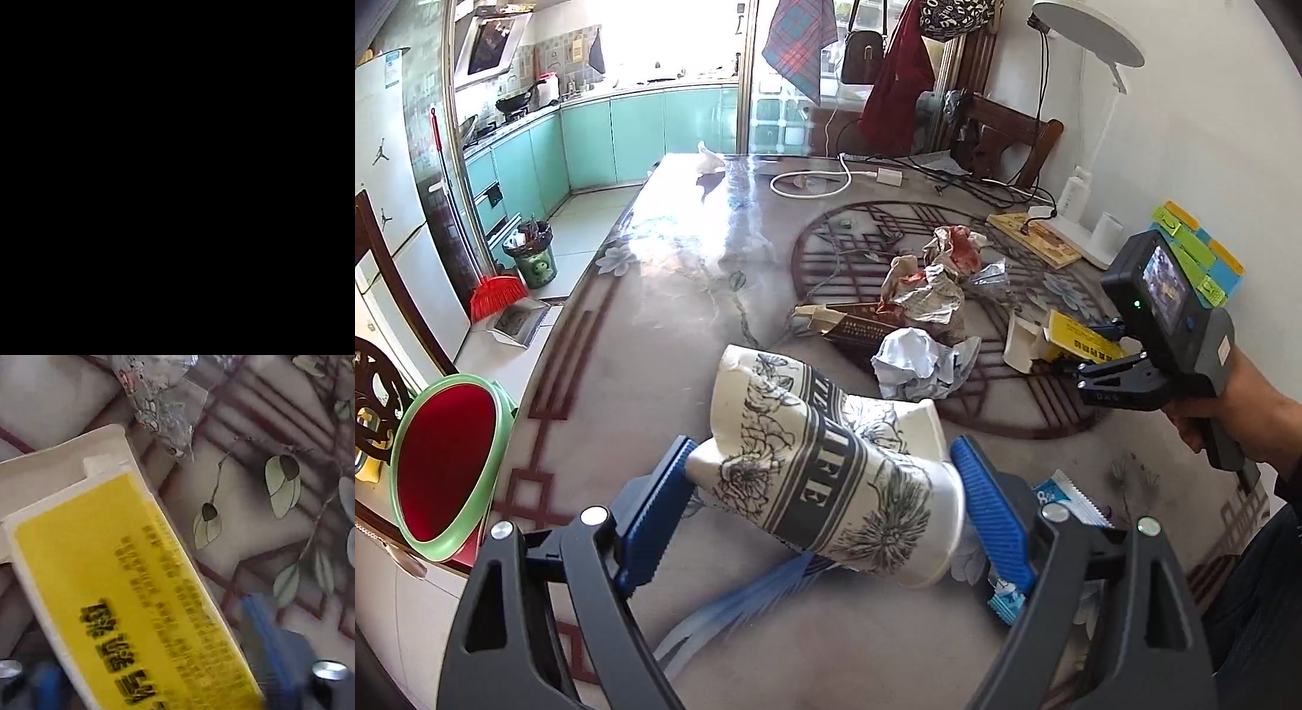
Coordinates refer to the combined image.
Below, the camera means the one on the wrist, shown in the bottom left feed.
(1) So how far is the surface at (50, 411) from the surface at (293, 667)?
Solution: 14 cm
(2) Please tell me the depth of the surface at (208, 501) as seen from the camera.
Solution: 16 cm
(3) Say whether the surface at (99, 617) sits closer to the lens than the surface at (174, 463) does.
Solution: Yes
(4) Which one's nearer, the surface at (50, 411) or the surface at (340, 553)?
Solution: The surface at (50, 411)
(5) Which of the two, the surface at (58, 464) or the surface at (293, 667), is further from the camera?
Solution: The surface at (58, 464)
